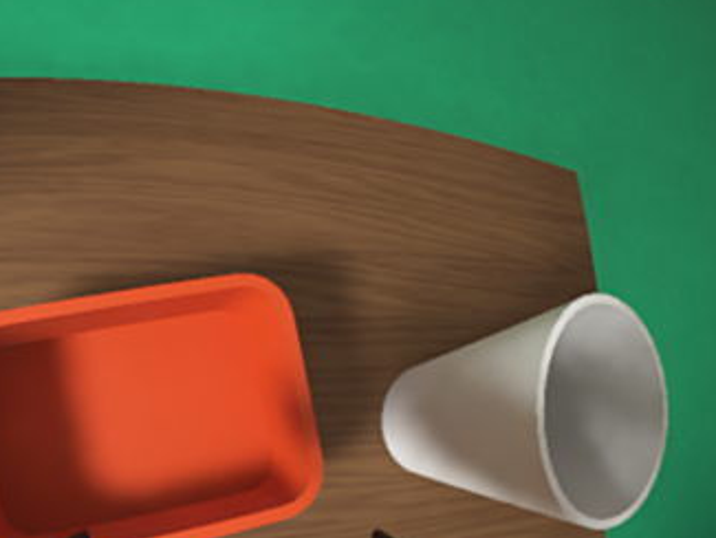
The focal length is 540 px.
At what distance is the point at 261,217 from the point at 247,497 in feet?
0.414

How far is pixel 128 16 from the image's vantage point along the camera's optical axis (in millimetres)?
1016

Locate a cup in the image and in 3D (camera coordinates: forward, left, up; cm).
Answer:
(501,415), at (16.6, -4.7, -4.5)

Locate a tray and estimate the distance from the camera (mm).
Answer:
[128, 420], 196 mm

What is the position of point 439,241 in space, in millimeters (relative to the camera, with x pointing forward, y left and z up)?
(295, -45, 15)

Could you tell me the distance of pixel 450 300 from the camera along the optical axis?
11.34 inches

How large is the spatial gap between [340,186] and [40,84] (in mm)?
157

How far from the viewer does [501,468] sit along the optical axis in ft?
0.551

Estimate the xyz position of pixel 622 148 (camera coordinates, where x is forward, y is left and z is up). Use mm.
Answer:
(1705, -919, 422)

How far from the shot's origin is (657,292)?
1.594 meters

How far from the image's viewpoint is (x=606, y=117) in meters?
1.713

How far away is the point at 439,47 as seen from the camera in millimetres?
1400

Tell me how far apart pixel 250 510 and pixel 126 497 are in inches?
2.19

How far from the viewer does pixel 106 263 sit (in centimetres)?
21.2

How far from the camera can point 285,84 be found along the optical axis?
1.133 metres
